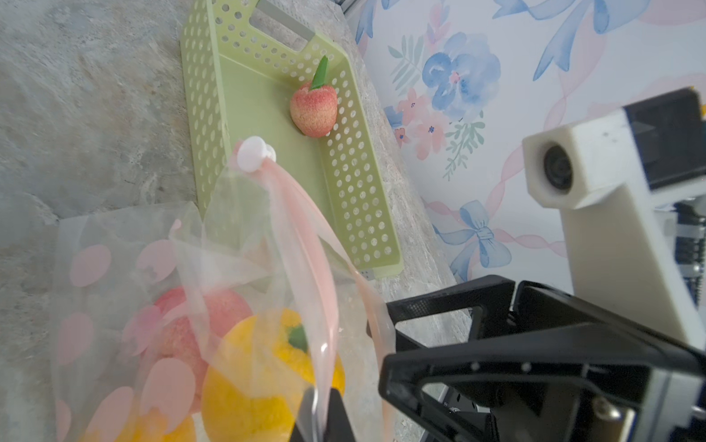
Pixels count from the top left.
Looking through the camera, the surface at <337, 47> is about 40.8 cm away.
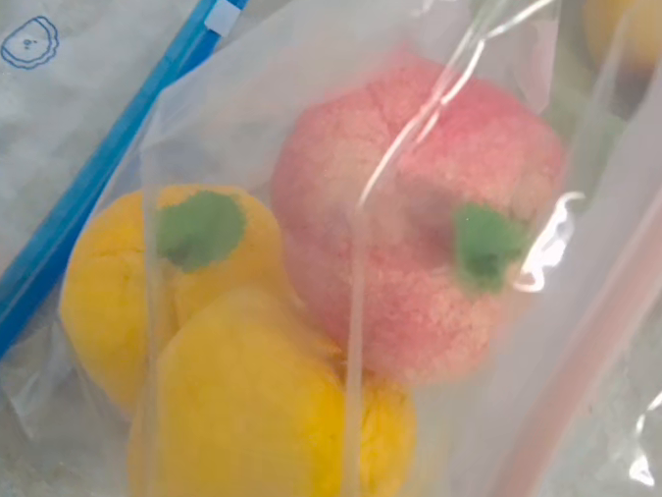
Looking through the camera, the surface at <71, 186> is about 23.2 cm away.
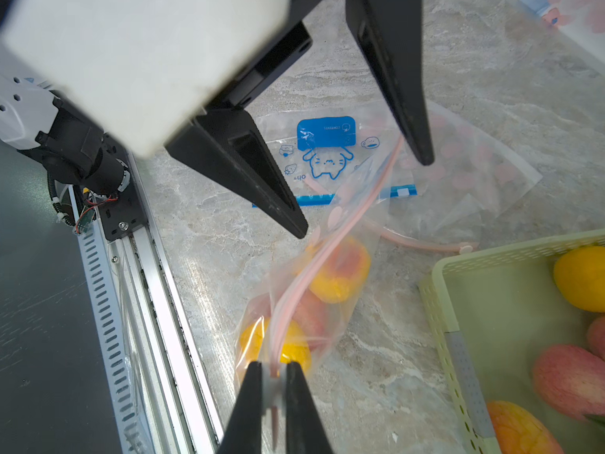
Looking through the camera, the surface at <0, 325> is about 37.0 cm away.
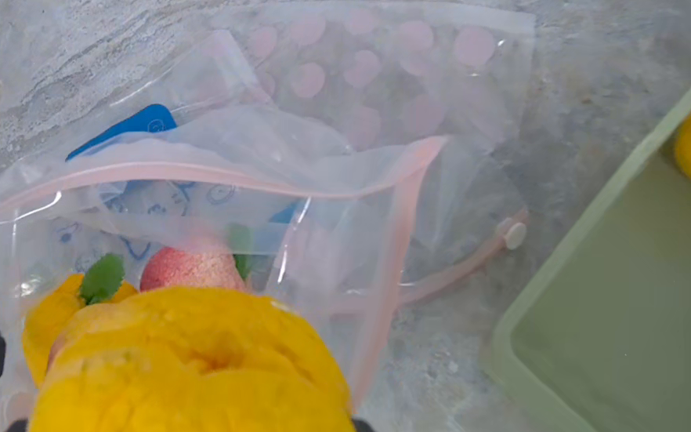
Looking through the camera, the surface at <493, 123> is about 38.1 cm away.
